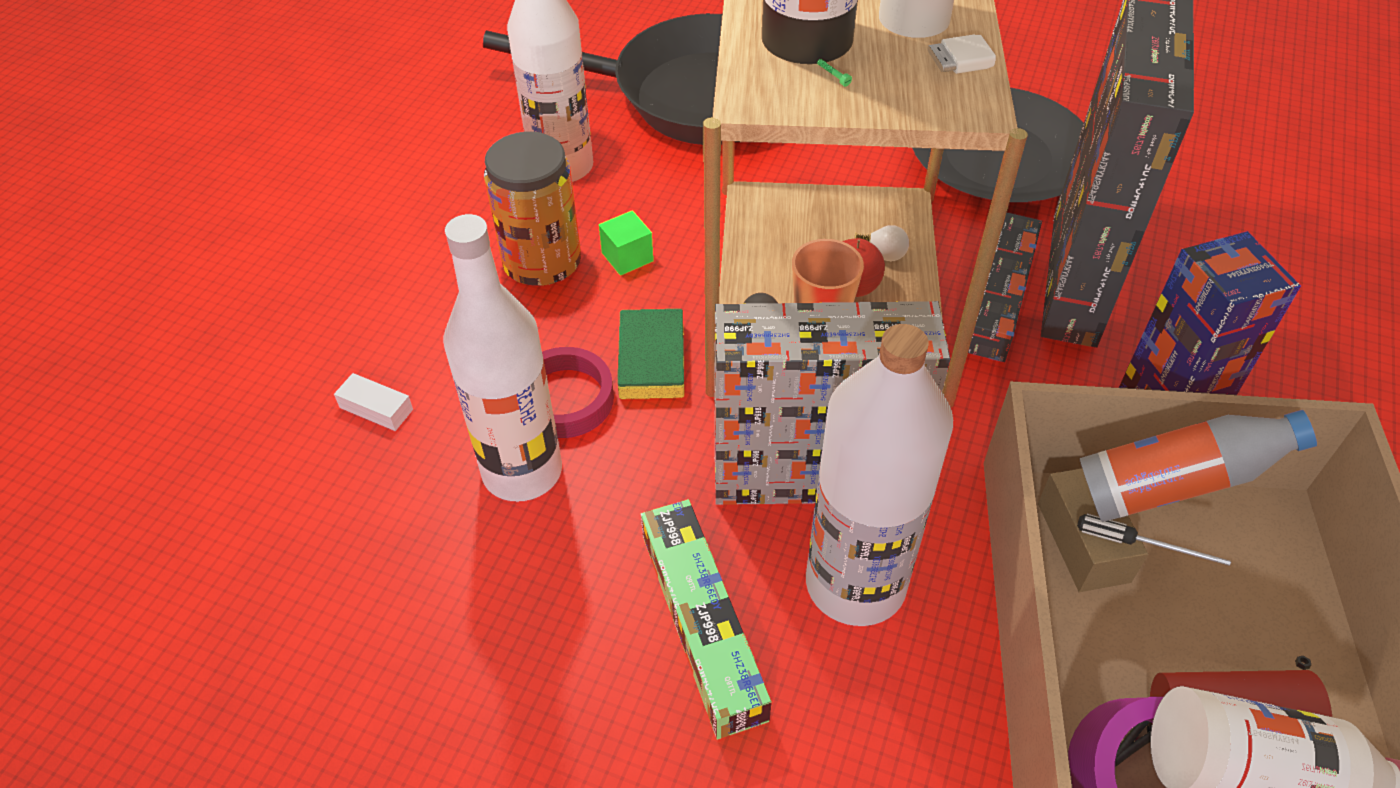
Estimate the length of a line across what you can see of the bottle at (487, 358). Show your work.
Real size ≈ 7.3 cm
Endpoints: (451, 369), (540, 344)
Size in pixels = √((540 − 451)² + (369 − 344)²) = 92 px
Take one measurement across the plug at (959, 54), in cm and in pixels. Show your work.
Real size ≈ 4.6 cm
Endpoints: (933, 58), (991, 50)
Size in pixels = √((991 − 933)² + (58 − 50)²) = 59 px
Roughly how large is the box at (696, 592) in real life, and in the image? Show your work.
Real size ≈ 20.1 cm
Endpoints: (665, 506), (747, 728)
Size in pixels = √((747 − 665)² + (728 − 506)²) = 237 px
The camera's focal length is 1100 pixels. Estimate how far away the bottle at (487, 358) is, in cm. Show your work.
Depth = focal length × real size ÷ size in pixels = 1100 × 7.3 ÷ 92 = 87.3 cm
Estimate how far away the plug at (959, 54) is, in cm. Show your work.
Depth = focal length × real size ÷ size in pixels = 1100 × 4.6 ÷ 59 = 85.8 cm
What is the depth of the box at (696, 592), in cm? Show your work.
Depth = focal length × real size ÷ size in pixels = 1100 × 20.1 ÷ 237 = 93.3 cm
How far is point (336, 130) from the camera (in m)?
1.356
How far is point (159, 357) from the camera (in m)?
1.122
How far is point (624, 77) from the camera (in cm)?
136.6
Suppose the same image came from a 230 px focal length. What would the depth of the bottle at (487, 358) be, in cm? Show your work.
Depth = focal length × real size ÷ size in pixels = 230 × 7.3 ÷ 92 = 18.2 cm
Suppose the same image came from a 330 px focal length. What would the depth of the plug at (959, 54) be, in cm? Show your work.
Depth = focal length × real size ÷ size in pixels = 330 × 4.6 ÷ 59 = 25.7 cm
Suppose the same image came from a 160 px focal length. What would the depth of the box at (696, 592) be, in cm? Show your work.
Depth = focal length × real size ÷ size in pixels = 160 × 20.1 ÷ 237 = 13.6 cm
